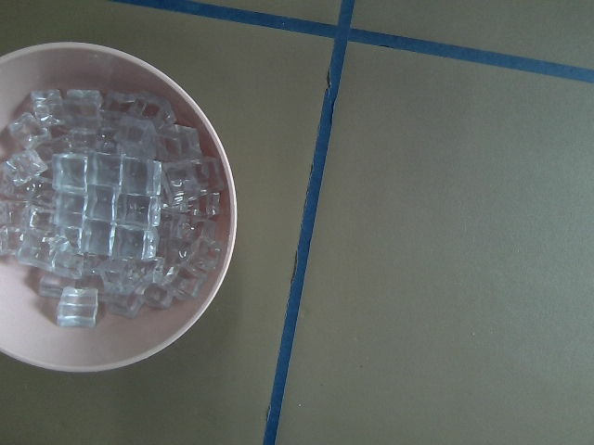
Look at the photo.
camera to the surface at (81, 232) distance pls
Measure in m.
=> Roughly 0.301 meters
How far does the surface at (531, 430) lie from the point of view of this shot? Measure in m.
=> Roughly 0.363 meters
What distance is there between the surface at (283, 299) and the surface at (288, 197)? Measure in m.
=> Roughly 0.086 meters
